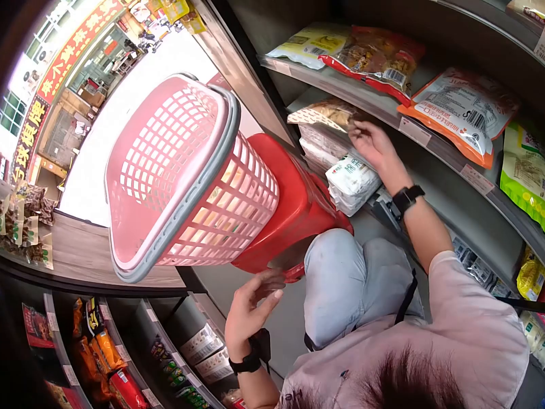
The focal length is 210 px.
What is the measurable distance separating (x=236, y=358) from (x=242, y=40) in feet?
2.094

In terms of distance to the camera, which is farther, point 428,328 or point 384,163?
point 384,163

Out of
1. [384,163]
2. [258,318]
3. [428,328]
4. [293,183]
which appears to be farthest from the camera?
[293,183]

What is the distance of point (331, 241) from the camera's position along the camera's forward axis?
0.505 meters

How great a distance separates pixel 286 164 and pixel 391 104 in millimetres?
266

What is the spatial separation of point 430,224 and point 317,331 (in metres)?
0.370

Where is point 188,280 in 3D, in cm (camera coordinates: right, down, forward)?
(-44.5, 38.3, 97.0)

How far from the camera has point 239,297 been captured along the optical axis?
29.1 cm

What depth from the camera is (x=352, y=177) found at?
0.514 meters

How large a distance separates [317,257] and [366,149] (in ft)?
0.932

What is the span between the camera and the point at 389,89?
0.833ft

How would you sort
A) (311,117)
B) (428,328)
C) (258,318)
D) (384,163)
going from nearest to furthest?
(428,328), (258,318), (384,163), (311,117)

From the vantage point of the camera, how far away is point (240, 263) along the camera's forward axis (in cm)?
50.5

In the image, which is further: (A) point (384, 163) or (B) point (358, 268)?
(B) point (358, 268)

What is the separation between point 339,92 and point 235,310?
399mm

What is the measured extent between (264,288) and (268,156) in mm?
312

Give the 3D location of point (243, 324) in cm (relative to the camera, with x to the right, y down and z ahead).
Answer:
(-4.9, 17.5, 27.1)

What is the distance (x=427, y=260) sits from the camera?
275 mm

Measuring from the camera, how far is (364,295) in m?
0.476

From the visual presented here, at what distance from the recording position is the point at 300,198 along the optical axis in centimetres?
43.3

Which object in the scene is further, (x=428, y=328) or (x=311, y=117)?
(x=311, y=117)

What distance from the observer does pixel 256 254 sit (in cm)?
49.5

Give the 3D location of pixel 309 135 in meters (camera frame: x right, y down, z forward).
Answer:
(0.120, -0.233, 0.671)
